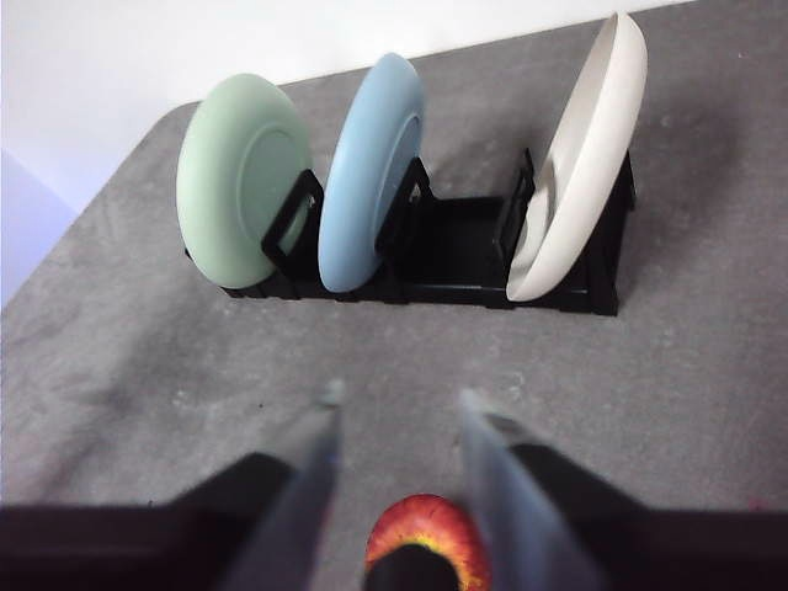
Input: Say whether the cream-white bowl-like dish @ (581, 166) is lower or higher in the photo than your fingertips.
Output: Higher.
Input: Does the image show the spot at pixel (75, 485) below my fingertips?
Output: Yes.
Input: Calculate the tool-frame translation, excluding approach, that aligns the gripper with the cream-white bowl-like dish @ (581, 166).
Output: 0.094 metres right and 0.029 metres up.
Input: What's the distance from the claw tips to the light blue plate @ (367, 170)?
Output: About 0.266 metres.
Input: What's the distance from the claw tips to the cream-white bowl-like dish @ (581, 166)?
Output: About 0.205 metres.
